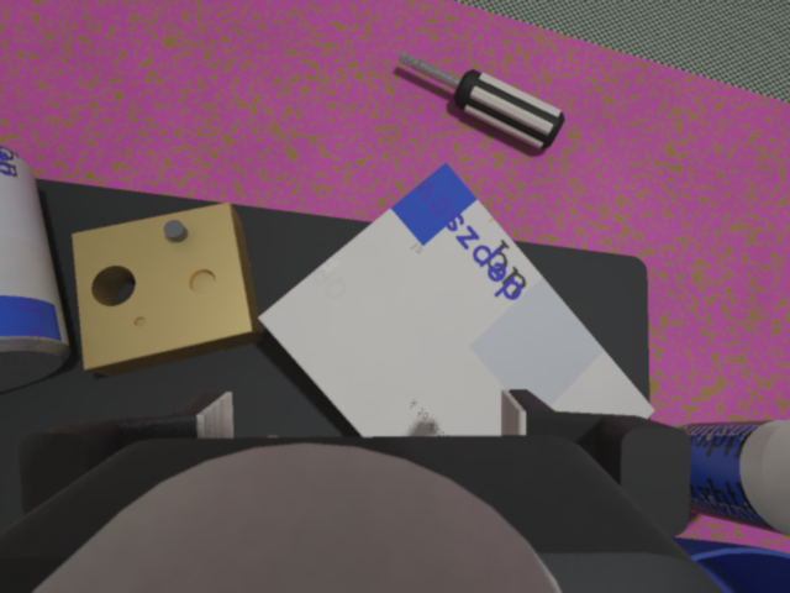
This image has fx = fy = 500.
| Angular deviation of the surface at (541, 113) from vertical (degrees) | 83 |
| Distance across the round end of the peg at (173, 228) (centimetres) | 1.0 |
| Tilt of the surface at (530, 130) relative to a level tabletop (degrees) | 68 |
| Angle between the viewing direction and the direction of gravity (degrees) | 16 |
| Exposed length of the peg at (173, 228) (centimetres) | 0.7 |
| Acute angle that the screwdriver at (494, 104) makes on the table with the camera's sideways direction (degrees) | 29 |
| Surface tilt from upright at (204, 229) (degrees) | 90 |
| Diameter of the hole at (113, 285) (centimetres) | 2.1 |
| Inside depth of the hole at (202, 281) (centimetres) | 0.5 |
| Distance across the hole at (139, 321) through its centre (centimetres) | 0.5 |
